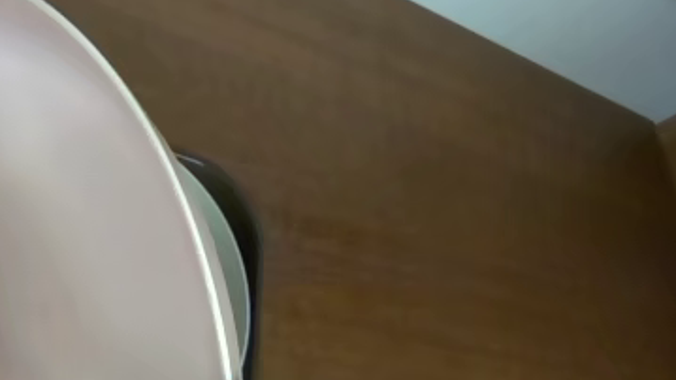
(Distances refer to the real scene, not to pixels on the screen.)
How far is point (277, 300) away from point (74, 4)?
8.92 inches

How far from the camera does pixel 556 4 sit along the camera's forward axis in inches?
24.91

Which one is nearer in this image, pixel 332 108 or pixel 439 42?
pixel 332 108

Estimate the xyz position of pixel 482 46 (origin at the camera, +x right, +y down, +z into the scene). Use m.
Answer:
(0.143, -0.146, 0.658)

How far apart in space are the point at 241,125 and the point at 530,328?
0.889 ft

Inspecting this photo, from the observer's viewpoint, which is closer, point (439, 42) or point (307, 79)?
point (307, 79)

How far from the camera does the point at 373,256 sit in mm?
430

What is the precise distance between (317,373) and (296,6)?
0.296 metres

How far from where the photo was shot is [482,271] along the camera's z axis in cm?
49.3

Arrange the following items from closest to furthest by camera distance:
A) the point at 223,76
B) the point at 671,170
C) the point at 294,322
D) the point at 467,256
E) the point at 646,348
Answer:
the point at 294,322 → the point at 223,76 → the point at 467,256 → the point at 646,348 → the point at 671,170

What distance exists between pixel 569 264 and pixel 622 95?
28.9cm

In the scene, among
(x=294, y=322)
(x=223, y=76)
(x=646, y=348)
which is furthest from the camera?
(x=646, y=348)

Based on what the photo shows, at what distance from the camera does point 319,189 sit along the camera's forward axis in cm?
42.7

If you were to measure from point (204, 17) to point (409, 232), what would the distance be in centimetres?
21.6

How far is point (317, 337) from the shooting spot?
0.370 m

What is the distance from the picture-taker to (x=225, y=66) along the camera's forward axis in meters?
0.424

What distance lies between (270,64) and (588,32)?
37.6 centimetres

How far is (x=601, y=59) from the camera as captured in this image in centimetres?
70.9

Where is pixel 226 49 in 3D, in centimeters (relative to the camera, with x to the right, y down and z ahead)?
(-8.0, -10.1, 43.3)

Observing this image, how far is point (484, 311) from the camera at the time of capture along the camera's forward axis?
47.4cm

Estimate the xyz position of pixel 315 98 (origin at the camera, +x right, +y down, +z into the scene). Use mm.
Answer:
(-19, -69, 466)

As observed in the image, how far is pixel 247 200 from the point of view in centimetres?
37.8

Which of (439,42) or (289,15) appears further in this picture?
(439,42)
